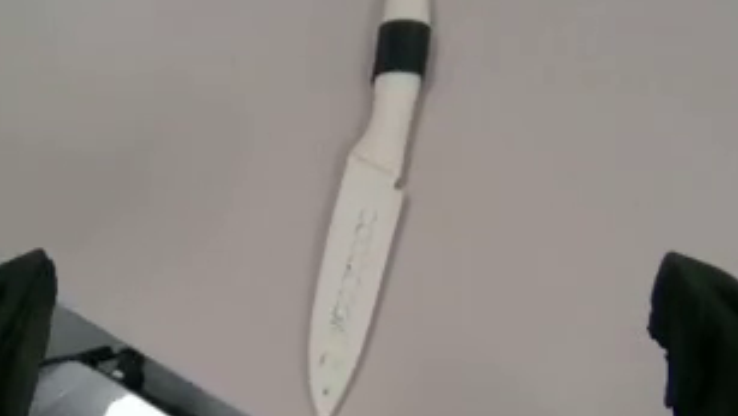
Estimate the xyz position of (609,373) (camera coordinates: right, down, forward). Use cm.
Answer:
(9.4, 6.6, 31.2)

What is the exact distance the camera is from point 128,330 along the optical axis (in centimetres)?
31.1

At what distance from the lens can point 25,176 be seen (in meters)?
0.325

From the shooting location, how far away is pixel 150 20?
0.344 meters

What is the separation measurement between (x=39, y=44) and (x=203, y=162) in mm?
91

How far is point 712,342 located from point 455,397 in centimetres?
20.9

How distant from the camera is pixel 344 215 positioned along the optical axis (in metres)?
0.319

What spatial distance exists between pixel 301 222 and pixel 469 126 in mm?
80

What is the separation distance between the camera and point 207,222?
12.68 inches

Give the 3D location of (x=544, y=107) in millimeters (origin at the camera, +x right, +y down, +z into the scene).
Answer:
(71, -41, 338)

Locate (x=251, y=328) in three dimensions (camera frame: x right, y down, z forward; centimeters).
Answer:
(-4.8, 4.9, 31.2)

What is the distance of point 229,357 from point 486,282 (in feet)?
0.353

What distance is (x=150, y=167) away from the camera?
1.074 feet

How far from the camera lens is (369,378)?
0.309m

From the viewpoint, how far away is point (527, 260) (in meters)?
0.322

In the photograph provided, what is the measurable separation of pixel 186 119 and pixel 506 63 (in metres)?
0.136

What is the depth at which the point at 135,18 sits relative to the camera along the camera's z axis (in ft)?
1.129

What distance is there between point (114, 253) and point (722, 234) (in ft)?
0.809
